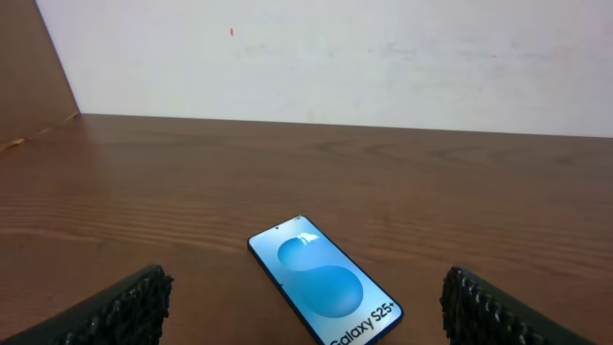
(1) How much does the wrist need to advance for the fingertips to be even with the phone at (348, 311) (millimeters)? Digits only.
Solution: 112
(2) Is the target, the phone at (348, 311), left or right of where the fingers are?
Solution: right
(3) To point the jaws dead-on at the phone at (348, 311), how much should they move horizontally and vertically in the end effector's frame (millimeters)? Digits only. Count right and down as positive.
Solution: (33, 147)
